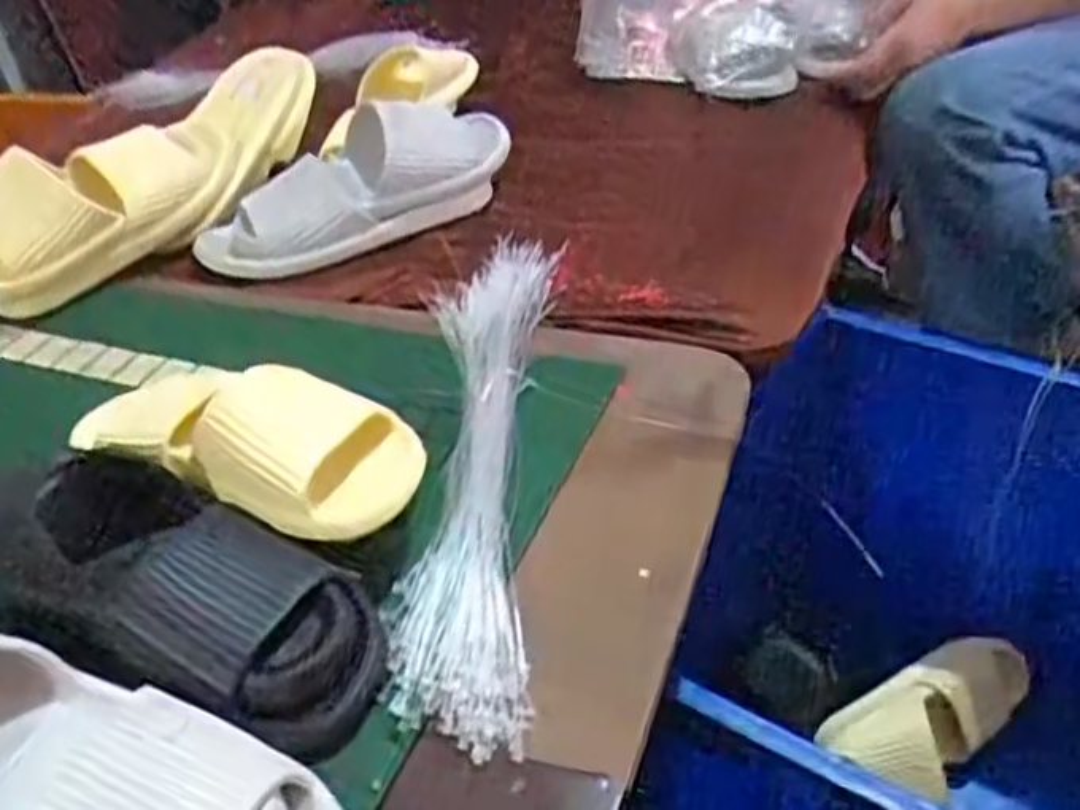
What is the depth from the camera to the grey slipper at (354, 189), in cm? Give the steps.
Edges: (191, 248), (509, 131)
True size parallel to the image plane ~ 29.7 cm
Apparent size = sqrt((509 - 191)**2 + (248 - 131)**2) = 339 px
Focal length ~ 1010 px
Depth = focal length * true size / apparent size = 1010 * 29.7 / 339 = 88.5 cm
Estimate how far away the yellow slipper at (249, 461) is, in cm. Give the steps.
Edges: (115, 396), (401, 512)
True size parallel to the image plane ~ 19.5 cm
Apparent size = sqrt((401 - 115)**2 + (512 - 396)**2) = 309 px
Depth = focal length * true size / apparent size = 1010 * 19.5 / 309 = 63.7 cm
